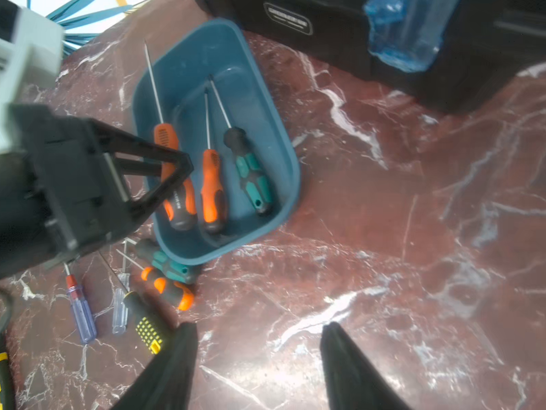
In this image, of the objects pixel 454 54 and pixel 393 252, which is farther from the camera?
pixel 393 252

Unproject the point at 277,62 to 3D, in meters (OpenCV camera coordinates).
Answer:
(0.006, -0.176, 0.303)

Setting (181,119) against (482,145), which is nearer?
(482,145)

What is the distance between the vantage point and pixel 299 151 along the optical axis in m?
0.274

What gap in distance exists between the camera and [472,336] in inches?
8.02

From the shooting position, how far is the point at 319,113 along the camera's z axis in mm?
274

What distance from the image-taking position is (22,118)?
10.4cm

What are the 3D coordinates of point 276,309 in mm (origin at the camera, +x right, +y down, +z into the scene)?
(3, 106, 255)

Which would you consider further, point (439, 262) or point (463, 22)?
point (439, 262)

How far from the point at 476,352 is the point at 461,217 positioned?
104 mm

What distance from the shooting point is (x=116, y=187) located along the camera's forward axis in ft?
0.456

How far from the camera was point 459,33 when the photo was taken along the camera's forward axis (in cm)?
14.3

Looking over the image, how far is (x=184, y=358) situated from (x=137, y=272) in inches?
11.74

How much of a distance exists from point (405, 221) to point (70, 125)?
0.272m

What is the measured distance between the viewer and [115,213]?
13.2 cm

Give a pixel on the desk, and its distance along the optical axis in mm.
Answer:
(431,248), 222 mm

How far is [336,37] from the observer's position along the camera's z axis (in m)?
0.219

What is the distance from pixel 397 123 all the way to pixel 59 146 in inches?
11.05
